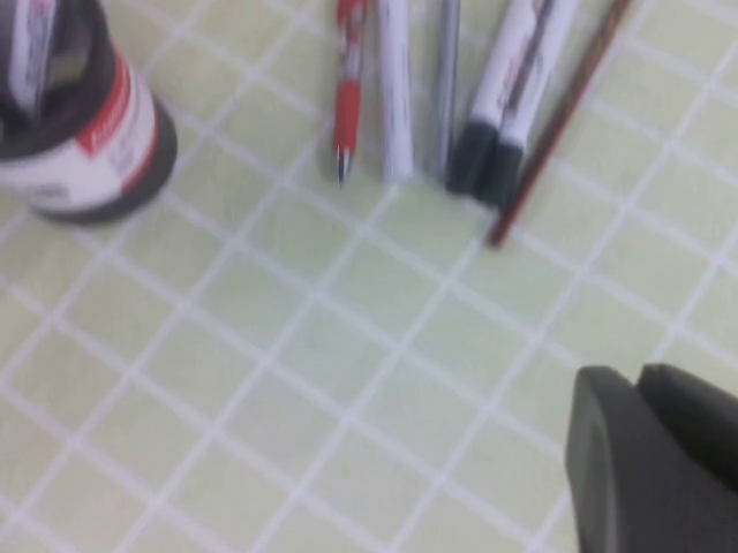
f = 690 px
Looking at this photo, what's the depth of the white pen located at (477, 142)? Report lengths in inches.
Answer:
13.1
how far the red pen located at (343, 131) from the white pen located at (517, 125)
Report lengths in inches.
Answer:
3.3
